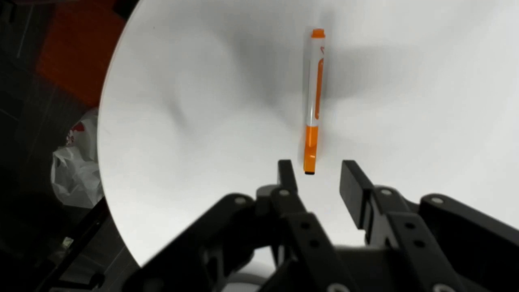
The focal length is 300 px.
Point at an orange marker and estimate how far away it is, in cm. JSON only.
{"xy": [318, 33], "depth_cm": 22.2}
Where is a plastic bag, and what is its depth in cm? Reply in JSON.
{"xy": [74, 171], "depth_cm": 93.9}
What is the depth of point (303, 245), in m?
0.088
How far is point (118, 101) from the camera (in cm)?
26.8
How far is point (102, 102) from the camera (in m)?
0.269
